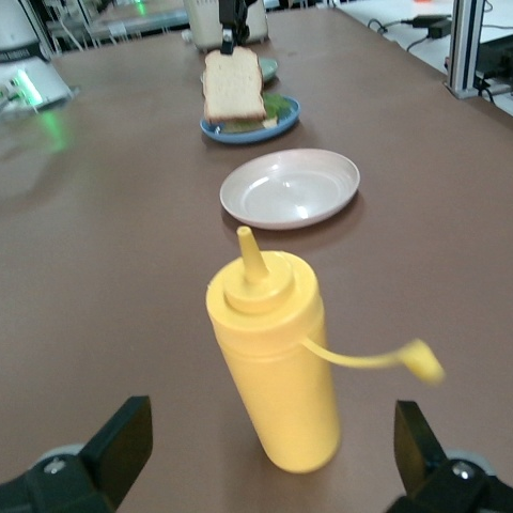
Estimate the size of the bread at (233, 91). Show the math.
True size: about 11.6 cm
Edges: (231, 55), (235, 120)
Size in the image = sqrt((235 - 231)^2 + (120 - 55)^2) = 65 px
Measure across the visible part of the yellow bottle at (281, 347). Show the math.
True size: about 5.6 cm
Edges: (226, 360), (325, 337)
Size in the image = sqrt((325 - 226)^2 + (360 - 337)^2) = 102 px
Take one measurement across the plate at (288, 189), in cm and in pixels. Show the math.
True size: about 19.6 cm
Edges: (221, 203), (359, 175)
Size in the image = sqrt((359 - 221)^2 + (203 - 175)^2) = 141 px
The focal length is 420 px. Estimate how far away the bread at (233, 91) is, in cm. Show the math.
Distance = focal length * true size / size in the image = 420 * 11.6 / 65 = 75.0 cm
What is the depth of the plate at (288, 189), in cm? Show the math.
Distance = focal length * true size / size in the image = 420 * 19.6 / 141 = 58.4 cm
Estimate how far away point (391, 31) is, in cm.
128.9
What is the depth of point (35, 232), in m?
0.62
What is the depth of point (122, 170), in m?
0.75
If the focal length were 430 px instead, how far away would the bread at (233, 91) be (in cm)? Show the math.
Distance = focal length * true size / size in the image = 430 * 11.6 / 65 = 76.7 cm
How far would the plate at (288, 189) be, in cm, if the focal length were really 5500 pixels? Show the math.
Distance = focal length * true size / size in the image = 5500 * 19.6 / 141 = 764.5 cm
